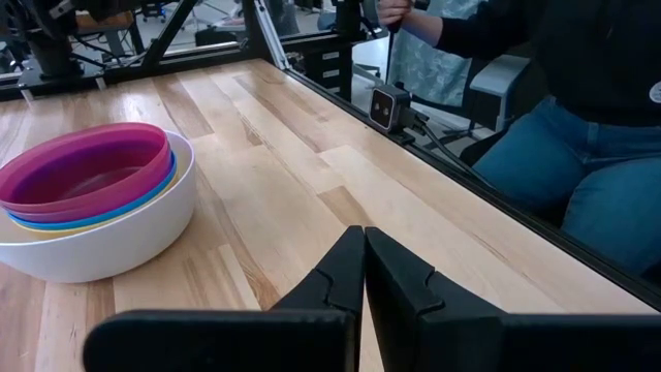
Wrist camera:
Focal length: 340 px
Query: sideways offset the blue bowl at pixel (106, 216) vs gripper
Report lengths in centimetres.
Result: 17 left
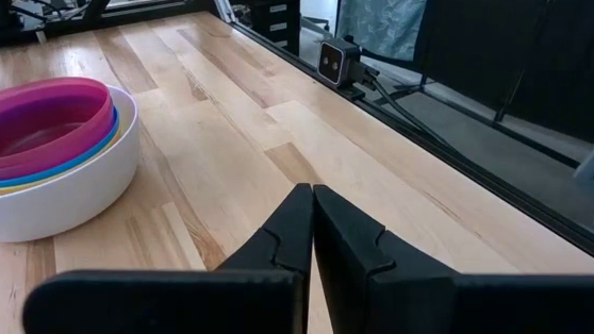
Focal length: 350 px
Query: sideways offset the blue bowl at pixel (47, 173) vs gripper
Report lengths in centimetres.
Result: 17 left
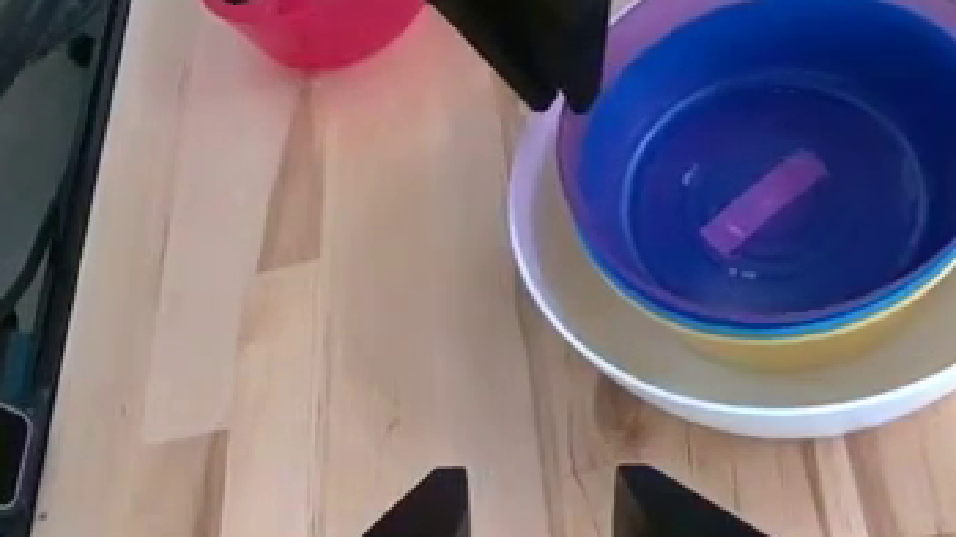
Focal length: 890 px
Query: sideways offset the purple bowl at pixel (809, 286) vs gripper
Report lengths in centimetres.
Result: 9 right
